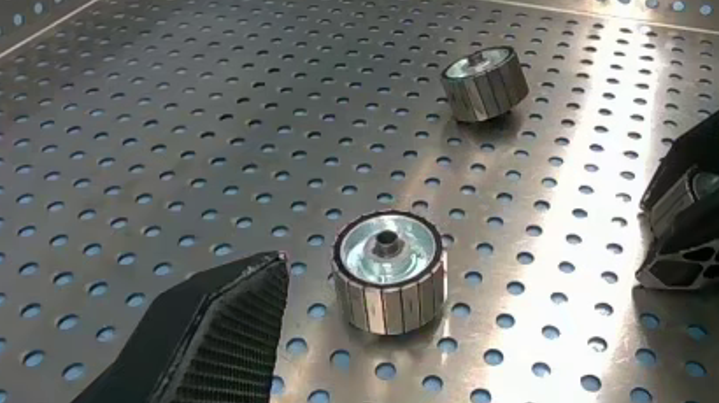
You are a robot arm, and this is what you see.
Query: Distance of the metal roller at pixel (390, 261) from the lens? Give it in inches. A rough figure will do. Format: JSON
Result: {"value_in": 8}
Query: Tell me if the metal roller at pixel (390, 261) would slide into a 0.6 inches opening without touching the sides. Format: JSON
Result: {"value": false}
